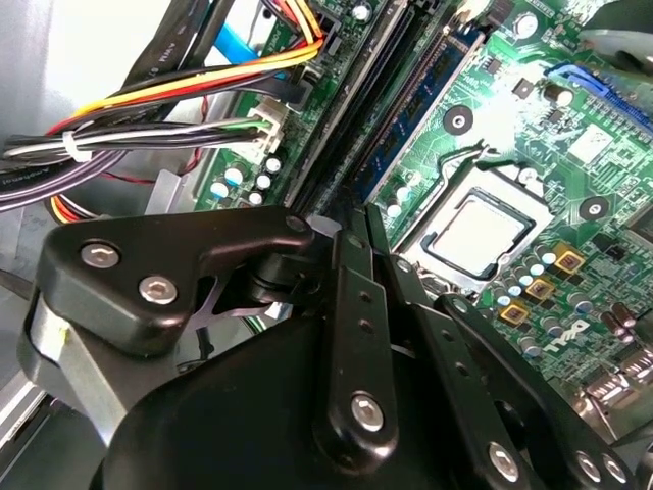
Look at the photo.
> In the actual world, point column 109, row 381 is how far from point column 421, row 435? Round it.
The estimated distance from point column 421, row 435 to point column 109, row 381 is 0.06 m.
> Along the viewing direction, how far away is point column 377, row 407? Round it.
Seen from the camera, point column 377, row 407 lies at a depth of 0.07 m.
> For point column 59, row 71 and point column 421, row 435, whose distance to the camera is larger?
Between point column 421, row 435 and point column 59, row 71, the one that lies farther from the camera is point column 59, row 71.
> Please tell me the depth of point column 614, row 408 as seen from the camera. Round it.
Along the camera's viewing axis, point column 614, row 408 is 0.22 m out.
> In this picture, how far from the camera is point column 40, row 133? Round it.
Point column 40, row 133 appears at a camera distance of 0.19 m.
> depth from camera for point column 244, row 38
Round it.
In camera coordinates, point column 244, row 38 has a depth of 0.16 m.
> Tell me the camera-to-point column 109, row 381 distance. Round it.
Point column 109, row 381 appears at a camera distance of 0.07 m.
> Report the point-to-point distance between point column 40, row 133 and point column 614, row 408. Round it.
The distance from point column 40, row 133 to point column 614, row 408 is 0.34 m.
